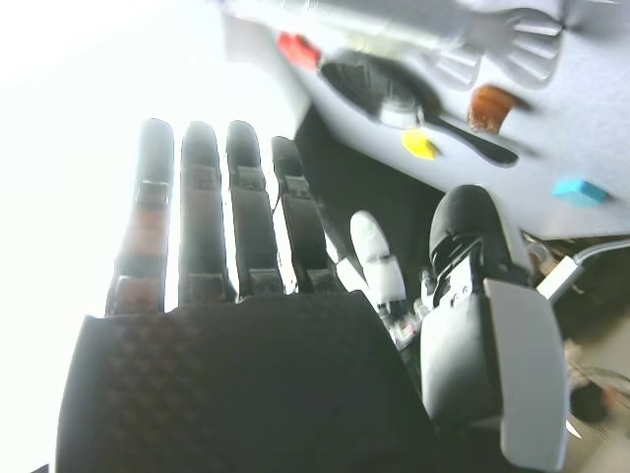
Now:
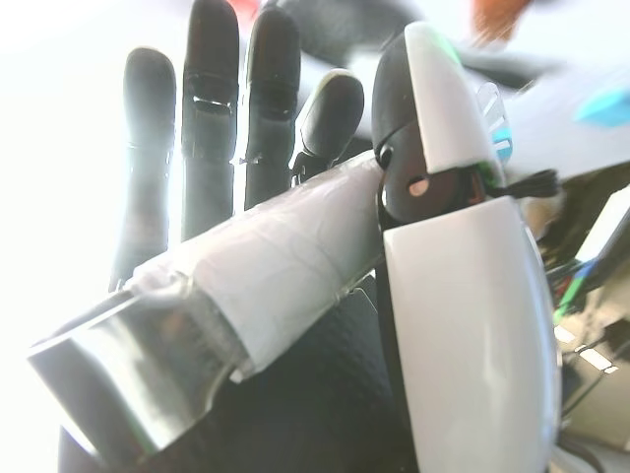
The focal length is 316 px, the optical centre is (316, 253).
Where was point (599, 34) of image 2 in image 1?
[561, 142]
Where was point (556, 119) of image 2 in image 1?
[534, 192]
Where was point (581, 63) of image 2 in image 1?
[549, 157]
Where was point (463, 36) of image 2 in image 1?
[466, 116]
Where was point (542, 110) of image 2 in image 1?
[523, 183]
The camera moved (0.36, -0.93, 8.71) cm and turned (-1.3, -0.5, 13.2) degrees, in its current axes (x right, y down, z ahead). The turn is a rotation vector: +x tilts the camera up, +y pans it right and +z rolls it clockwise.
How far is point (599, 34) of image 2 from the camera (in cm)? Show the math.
Match in image 1: (561, 142)
Lens distortion: too large to triangulate
Depth by eye ~ 23.2 cm
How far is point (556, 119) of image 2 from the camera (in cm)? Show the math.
Match in image 1: (534, 192)
Lens distortion: too large to triangulate
Depth by eye ~ 39.2 cm
